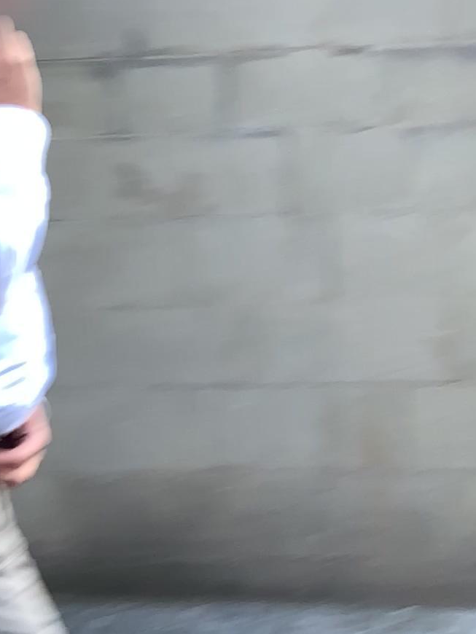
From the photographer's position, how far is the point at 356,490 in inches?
156

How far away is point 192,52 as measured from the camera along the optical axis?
4034 mm

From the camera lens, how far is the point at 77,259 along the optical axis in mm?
4162

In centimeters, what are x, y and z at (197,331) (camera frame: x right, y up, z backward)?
(-14, -5, -406)

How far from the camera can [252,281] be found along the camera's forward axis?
4.02m

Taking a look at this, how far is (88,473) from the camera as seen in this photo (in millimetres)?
4172

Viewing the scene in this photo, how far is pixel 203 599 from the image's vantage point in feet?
13.3

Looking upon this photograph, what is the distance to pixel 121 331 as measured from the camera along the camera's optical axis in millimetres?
4126

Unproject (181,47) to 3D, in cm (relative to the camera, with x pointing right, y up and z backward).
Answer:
(-20, 94, -404)

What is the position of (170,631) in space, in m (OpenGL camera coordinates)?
(-0.20, -0.98, -3.71)

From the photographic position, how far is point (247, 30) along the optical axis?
3.99 metres

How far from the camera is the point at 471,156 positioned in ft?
12.6
